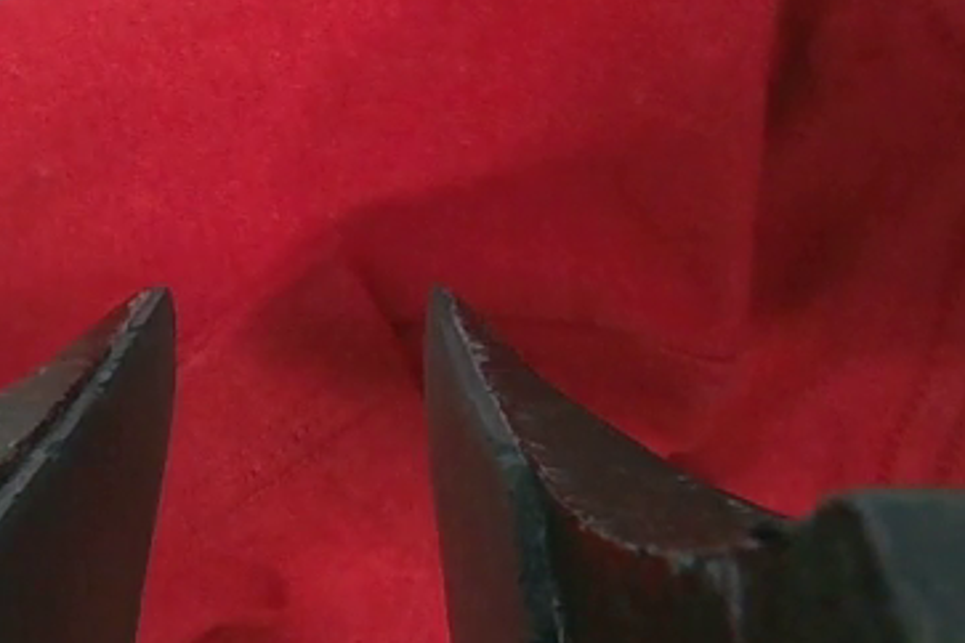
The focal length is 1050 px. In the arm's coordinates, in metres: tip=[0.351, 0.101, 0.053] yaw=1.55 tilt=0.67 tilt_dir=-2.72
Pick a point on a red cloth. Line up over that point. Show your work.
Red cloth: pixel (703, 83)
Where the gripper would land: (353, 255)
Gap right in the image ≈ 0.052 m
Gap up in the image ≈ 0.033 m
Image right, in the arm's axes = (cos(yaw), sin(yaw)) = (cos(1.55), sin(1.55)) = (0.021, 1.000)
Image up, in the arm's axes = (-sin(yaw), cos(yaw)) = (-1.000, 0.021)
Move = gap right × image right + gap up × image up = 0.052 × (0.021, 1.000) + 0.033 × (-1.000, 0.021) = (-0.032, 0.053) m
Goal = tip + move = (0.351, 0.101) + (-0.032, 0.053) = (0.319, 0.154) m
Distance to move = √((-0.032)² + 0.053²) = 0.062 m
Lined up before moving (within 0.02 m)? 0.062 ≥ 0.02, so no
